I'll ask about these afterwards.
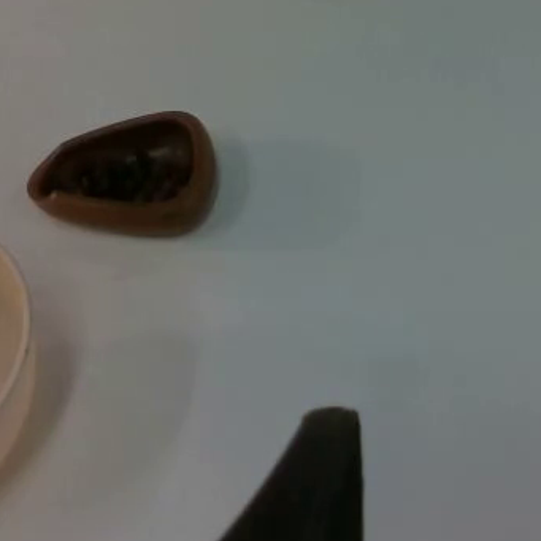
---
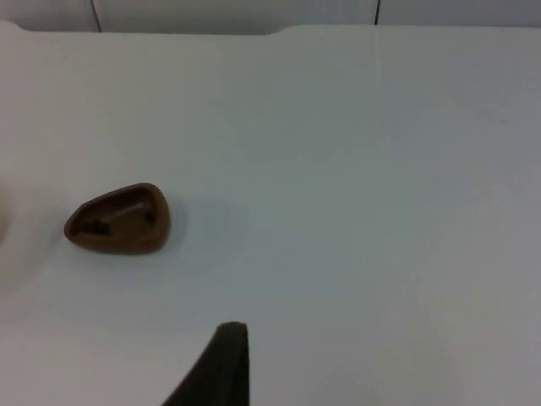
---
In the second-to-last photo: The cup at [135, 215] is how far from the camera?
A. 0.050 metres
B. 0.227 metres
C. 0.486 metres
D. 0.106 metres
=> C
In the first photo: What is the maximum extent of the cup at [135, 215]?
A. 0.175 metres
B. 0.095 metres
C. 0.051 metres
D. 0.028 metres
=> B
